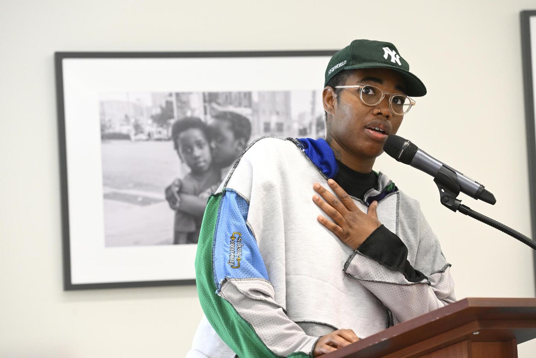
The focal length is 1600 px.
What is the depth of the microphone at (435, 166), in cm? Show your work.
Edges: (386, 140), (493, 204)
Physical size across the view ≈ 28.2 cm
Size in the image = √((493 - 386)² + (204 - 140)²) = 125 px
Depth = focal length · physical size / size in the image = 1600 · 28.2 / 125 = 361.0 cm
